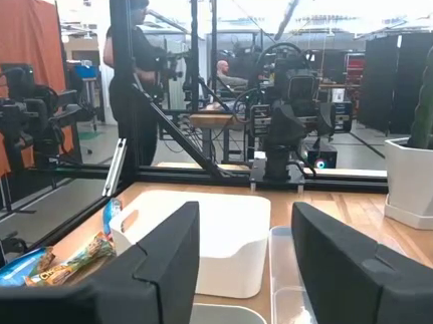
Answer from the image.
1. Which is nearer to us in this shot, the table at column 343, row 208 or the point at column 183, row 161?
The table at column 343, row 208
2. Depth estimate for the point at column 395, row 214, please. Answer in cm.
59.2 cm
3. In this picture, how far from the camera is the point at column 62, row 196 in cm?
303.5 cm
4. Assess if the point at column 218, row 315 is at a larger distance from the camera than the point at column 268, row 250. True or false?
False
5. What's the camera depth reading for the point at column 170, row 295 in cm?
6.7 cm
6. Where along the depth axis is the point at column 171, row 182, counting from the camera in cm?
80.9 cm
